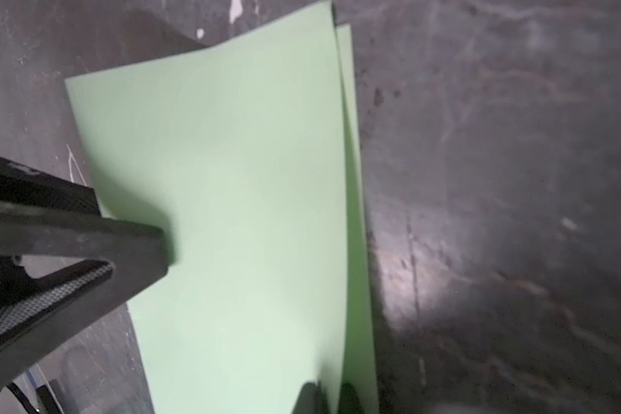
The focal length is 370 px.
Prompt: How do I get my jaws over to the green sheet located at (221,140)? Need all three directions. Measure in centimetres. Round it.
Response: 3 left, 5 up, 3 forward

